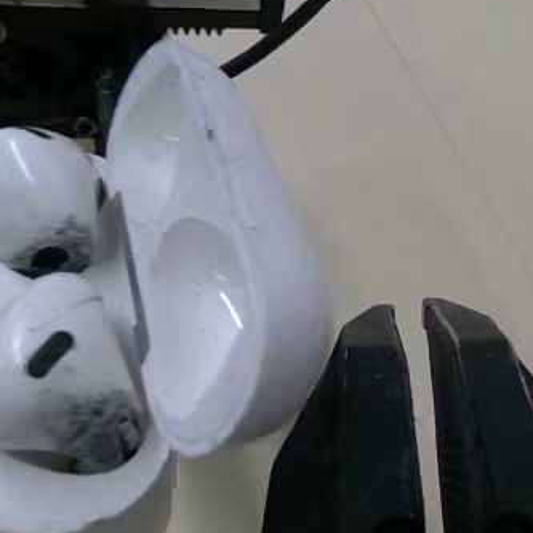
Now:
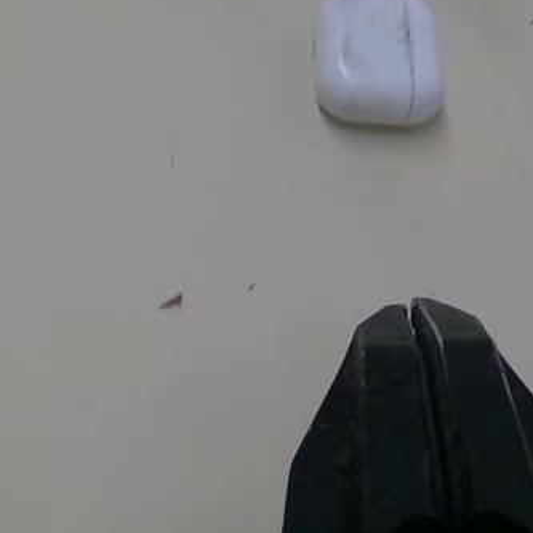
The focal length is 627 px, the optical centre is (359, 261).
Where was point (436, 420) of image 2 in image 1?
on the gripper
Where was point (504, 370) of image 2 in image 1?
on the gripper
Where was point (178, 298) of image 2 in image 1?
out of view
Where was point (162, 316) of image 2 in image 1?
out of view
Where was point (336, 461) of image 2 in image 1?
on the gripper
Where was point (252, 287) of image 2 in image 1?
out of view
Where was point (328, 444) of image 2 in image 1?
on the gripper
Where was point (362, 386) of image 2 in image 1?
on the gripper
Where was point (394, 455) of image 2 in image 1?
on the gripper
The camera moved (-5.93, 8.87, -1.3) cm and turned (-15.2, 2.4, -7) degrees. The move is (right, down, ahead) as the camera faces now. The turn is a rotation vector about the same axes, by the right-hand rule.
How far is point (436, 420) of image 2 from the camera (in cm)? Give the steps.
Match in image 1: it moves with the camera, so can't triangulate
Depth by eye ≈ 6.8 cm
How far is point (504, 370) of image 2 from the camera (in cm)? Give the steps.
Match in image 1: it moves with the camera, so can't triangulate
Depth by eye ≈ 7.3 cm
